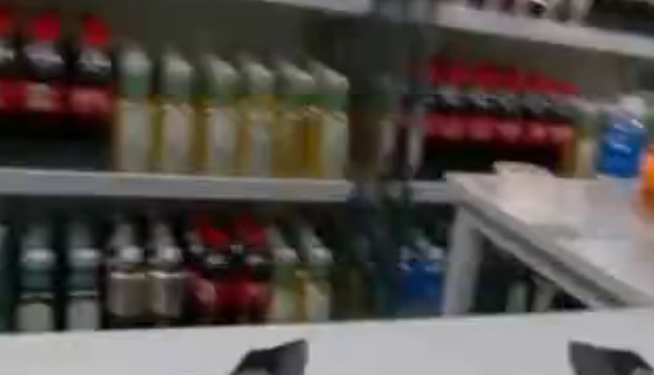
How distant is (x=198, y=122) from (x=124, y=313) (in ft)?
1.16

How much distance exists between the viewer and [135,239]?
1.29 meters

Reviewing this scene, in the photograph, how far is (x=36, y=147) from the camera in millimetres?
1167

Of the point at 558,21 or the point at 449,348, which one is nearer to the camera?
the point at 449,348

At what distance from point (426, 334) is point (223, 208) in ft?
2.85

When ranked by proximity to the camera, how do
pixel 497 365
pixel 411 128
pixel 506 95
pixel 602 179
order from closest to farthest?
pixel 497 365 → pixel 602 179 → pixel 411 128 → pixel 506 95

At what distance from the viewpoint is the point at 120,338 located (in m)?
0.53

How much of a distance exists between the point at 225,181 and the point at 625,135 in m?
0.67

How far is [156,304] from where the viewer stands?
125.0 cm

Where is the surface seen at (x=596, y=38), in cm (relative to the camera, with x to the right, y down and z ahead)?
(60.0, -33.1, 148.1)

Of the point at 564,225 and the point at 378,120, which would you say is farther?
the point at 378,120

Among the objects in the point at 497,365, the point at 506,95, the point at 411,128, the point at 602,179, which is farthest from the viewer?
the point at 506,95

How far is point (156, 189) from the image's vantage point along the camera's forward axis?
3.896ft

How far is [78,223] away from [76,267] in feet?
0.50

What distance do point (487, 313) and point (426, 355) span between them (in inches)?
38.95

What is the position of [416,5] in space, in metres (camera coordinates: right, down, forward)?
(0.154, -0.311, 1.168)

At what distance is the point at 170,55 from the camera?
1.25 meters

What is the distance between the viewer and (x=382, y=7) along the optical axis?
123.2 cm

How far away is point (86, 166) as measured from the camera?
1.17 m

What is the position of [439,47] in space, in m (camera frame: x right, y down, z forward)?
(0.268, -0.333, 1.617)

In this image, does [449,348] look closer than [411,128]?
Yes

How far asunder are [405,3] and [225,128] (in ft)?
1.25

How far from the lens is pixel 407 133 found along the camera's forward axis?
1.24 metres
